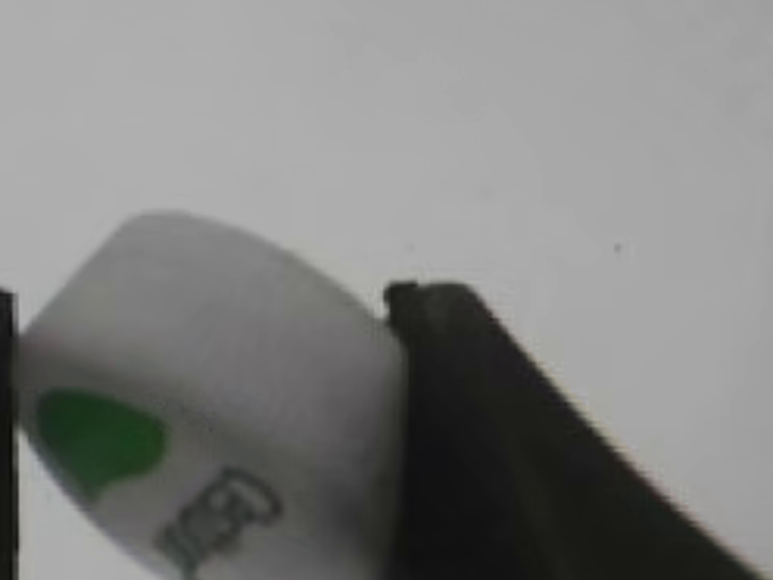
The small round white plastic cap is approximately 0.030m in width.
